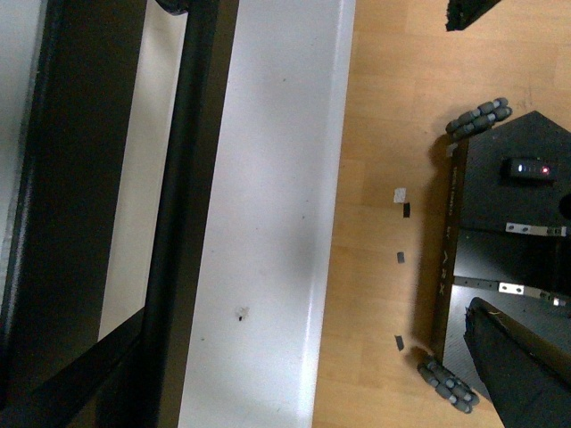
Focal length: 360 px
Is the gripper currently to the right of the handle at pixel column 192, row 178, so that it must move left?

yes

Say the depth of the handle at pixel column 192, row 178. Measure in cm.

I'd say 7.6cm.

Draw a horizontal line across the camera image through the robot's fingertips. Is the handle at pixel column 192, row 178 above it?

Yes.

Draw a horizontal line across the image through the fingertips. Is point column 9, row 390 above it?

No.

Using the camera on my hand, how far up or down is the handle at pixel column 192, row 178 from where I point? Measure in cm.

You need 3.9cm up.

